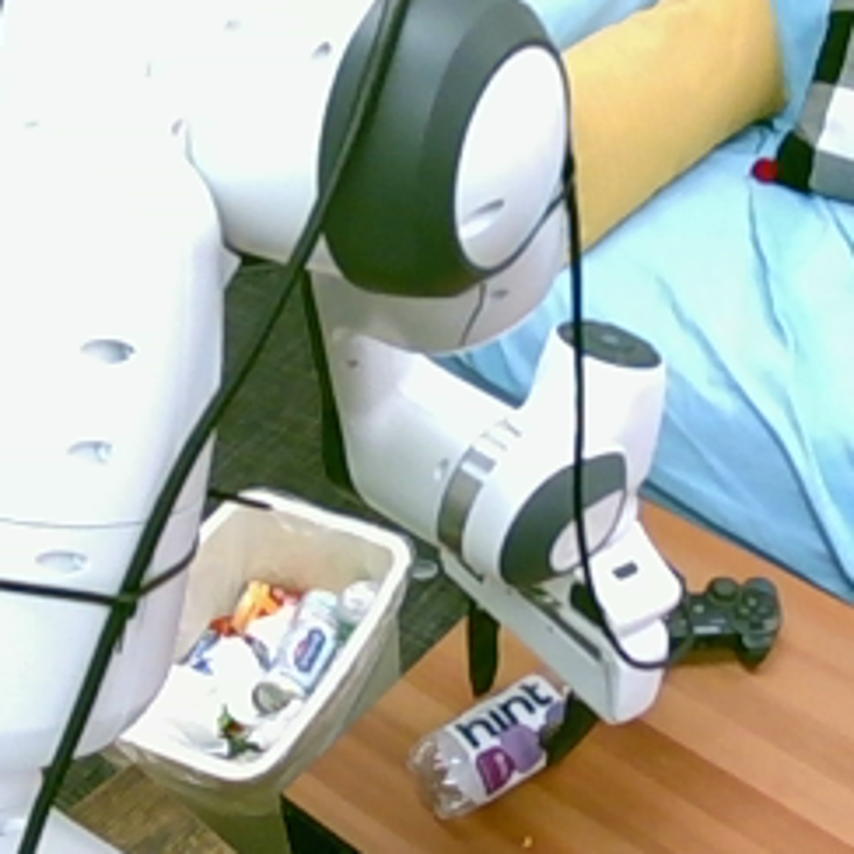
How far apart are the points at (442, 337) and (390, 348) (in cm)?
13.5
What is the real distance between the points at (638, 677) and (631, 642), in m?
0.029
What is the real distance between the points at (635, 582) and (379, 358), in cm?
24.9
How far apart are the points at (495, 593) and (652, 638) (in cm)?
13.9
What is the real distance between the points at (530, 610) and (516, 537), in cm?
19.6
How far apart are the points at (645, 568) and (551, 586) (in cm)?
6.5
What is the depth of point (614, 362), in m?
0.814
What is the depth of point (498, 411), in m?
0.812
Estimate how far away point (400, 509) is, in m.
0.824
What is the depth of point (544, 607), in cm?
95.8
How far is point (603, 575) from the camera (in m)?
0.892
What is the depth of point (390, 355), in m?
0.761
